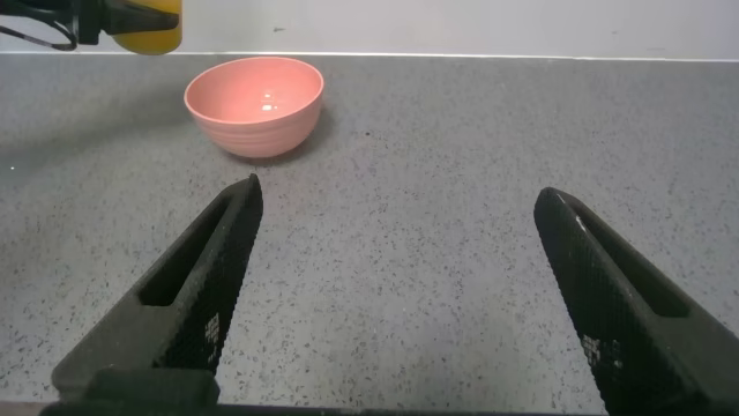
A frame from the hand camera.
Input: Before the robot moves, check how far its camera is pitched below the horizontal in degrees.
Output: about 45 degrees
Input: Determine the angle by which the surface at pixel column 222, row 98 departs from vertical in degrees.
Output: about 25 degrees
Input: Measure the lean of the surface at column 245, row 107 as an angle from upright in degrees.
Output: about 40 degrees
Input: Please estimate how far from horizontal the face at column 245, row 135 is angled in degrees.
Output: about 77 degrees
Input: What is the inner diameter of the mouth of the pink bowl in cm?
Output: about 13.0 centimeters
